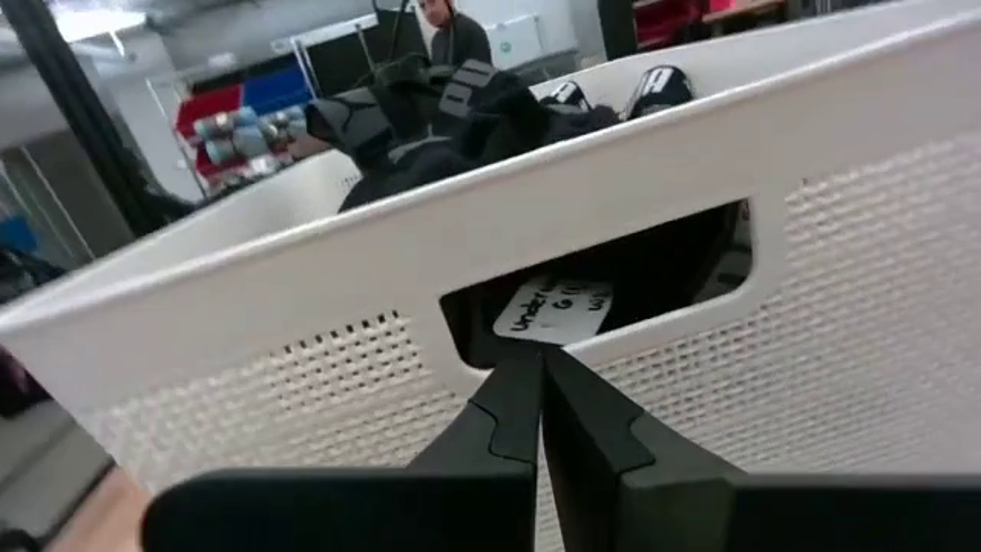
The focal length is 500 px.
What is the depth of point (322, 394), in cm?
13.1
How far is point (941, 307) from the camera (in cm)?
14.3
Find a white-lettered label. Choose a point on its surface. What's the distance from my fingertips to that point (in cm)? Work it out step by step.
Where the fingertips would meet: at (540, 363), depth ≈ 10.9 cm
White-lettered label: at (557, 308), depth ≈ 17.5 cm
Ahead = object depth - fingertip depth = 17.5 - 10.9 = 6.6 cm
Right of the fingertips ≈ 1.2 cm
Down from the fingertips ≈ -0.8 cm
Straight-line distance = sqrt(ahead^2 + right^2 + down^2) = sqrt(6.6^2 + 1.2^2 + (-0.8)^2) = 6.8 cm
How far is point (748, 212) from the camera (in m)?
0.128
